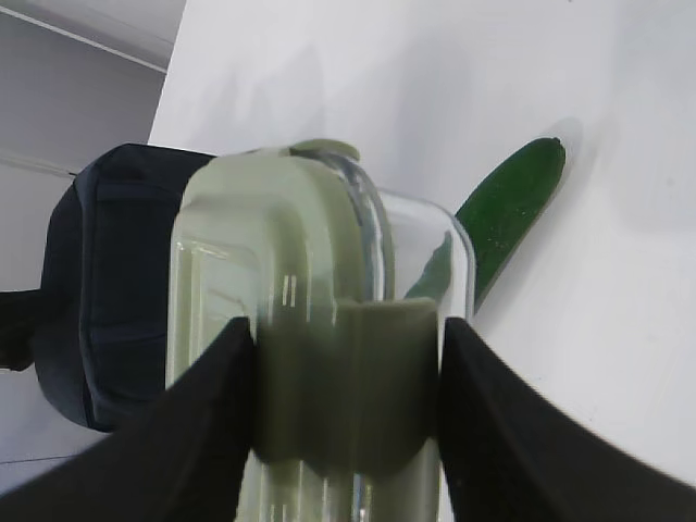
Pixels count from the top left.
Can you tell how far the surface at x=662, y=230 is from the camera? Answer in inches. Answer in JSON. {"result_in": 11.5}
I need to know which of the surface at x=278, y=239 and the surface at x=613, y=251 is farther from the camera. Answer in JSON. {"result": "surface at x=613, y=251"}
How far is the surface at x=71, y=21 from the surface at x=662, y=230? Answer in inches. Answer in JSON. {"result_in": 48.1}
Which is the more distant of the surface at x=71, y=21 and the surface at x=591, y=332? Answer in JSON. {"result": "surface at x=71, y=21"}
How far off is the surface at x=613, y=251 from the surface at x=591, y=332? Answer in inches. Answer in JSON. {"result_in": 1.9}
How far from the camera would you say the surface at x=471, y=198 is? Answer in inches. Answer in JSON. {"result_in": 13.5}
What depth would a depth sensor at the camera report for the surface at x=309, y=169? Answer in inches. Answer in JSON. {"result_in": 4.3}
